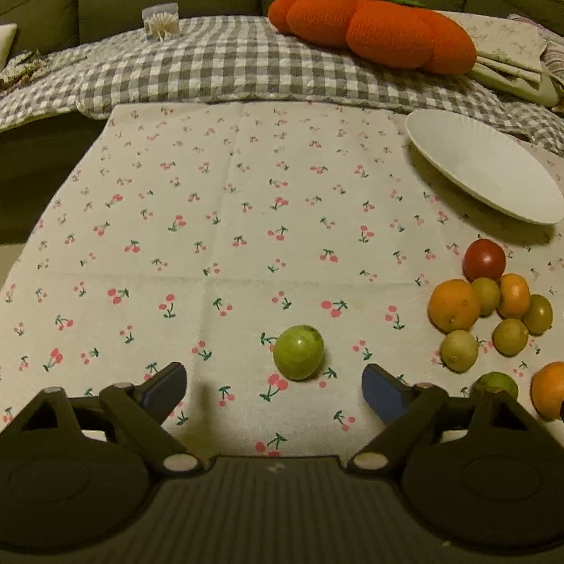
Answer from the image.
Q: Jaw opening for the lone green fruit in meters?
A: My estimate is 0.03 m.
